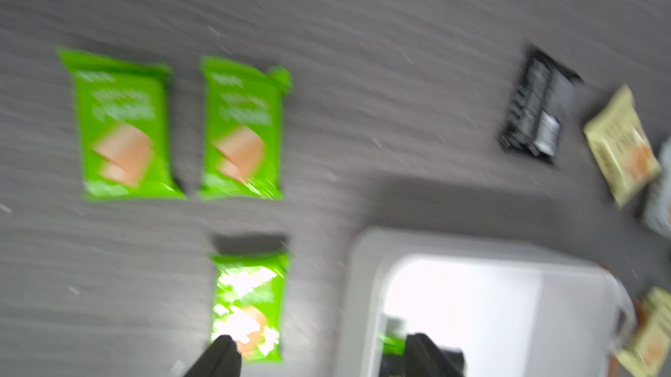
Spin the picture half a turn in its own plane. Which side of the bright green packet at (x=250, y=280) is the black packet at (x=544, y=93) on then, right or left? left
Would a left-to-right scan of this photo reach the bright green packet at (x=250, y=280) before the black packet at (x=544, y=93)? yes
